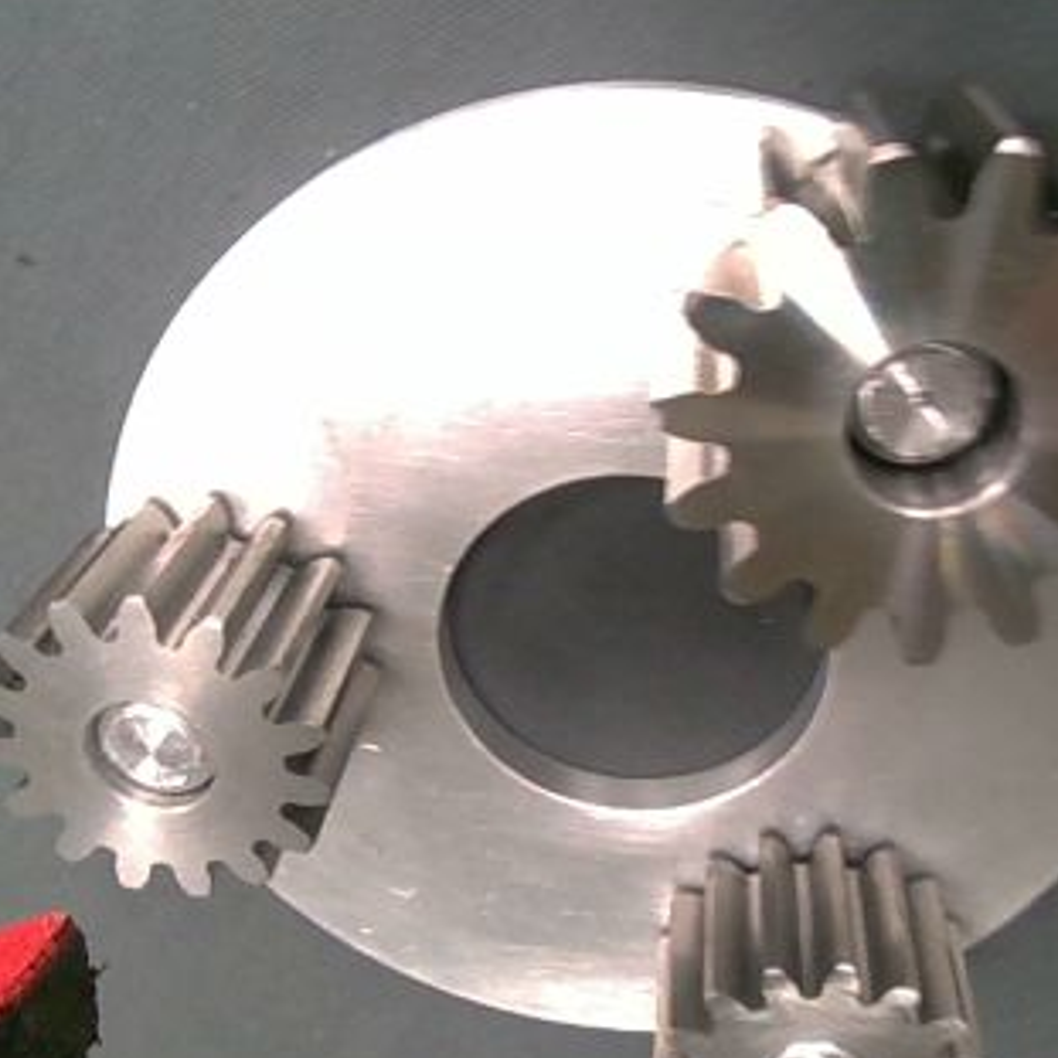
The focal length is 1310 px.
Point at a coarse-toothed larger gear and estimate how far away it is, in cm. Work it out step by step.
Pixel: (923, 413)
Endpoints: (880, 606), (1021, 137)
Size in pixels = sqrt((1021 - 880)^2 + (606 - 137)^2) = 490 px
Actual size ≈ 4.5 cm
Distance from the camera = focal length * actual size / size in pixels = 1310 * 4.5 / 490 = 12.0 cm
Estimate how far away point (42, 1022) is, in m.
0.086
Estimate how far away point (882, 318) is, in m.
0.112
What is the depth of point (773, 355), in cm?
11.5
